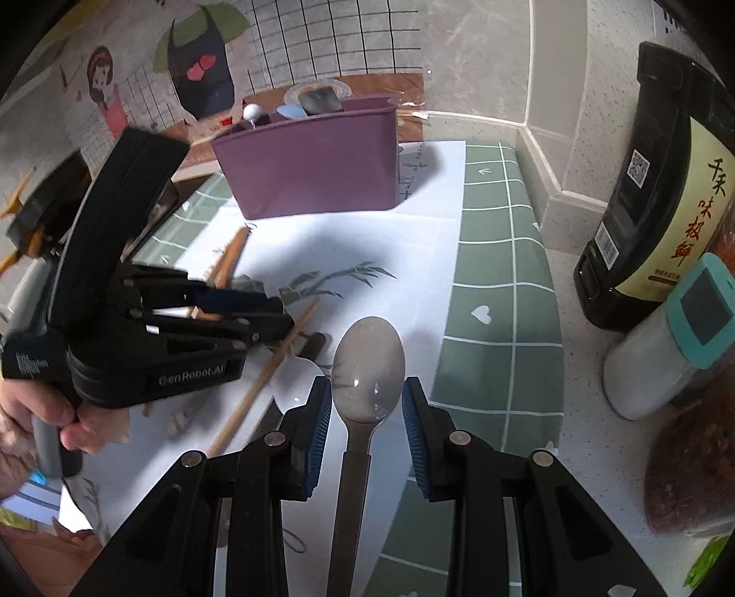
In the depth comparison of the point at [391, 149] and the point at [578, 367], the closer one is the point at [578, 367].
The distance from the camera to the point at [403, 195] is 28.2cm.
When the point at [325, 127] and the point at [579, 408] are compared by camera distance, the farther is the point at [325, 127].
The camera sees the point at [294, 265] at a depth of 24.1cm.
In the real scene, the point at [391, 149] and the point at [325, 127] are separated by 6.0cm, point to point.
